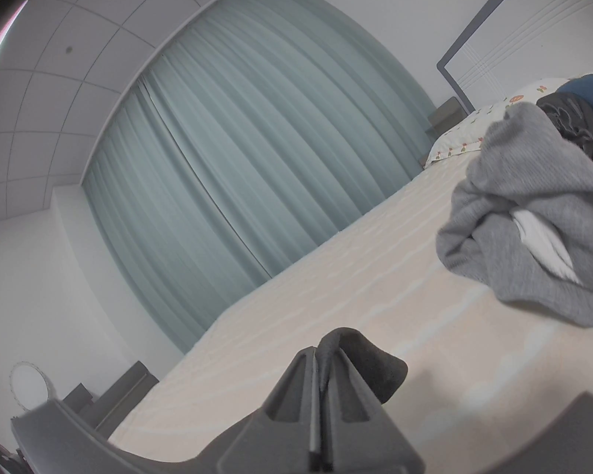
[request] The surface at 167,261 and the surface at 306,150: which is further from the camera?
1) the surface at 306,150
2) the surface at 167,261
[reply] 2)
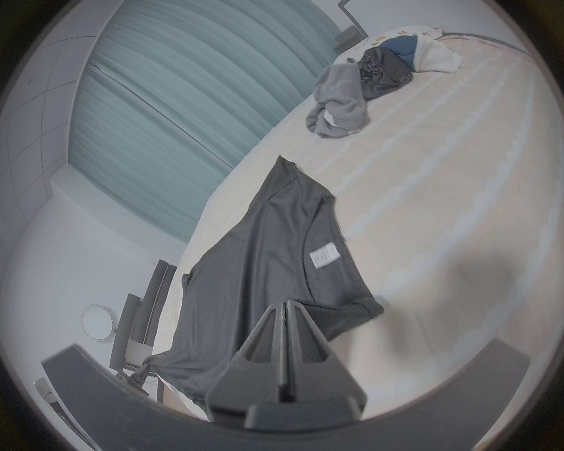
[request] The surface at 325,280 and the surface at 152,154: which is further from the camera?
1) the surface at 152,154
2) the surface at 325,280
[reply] 1)
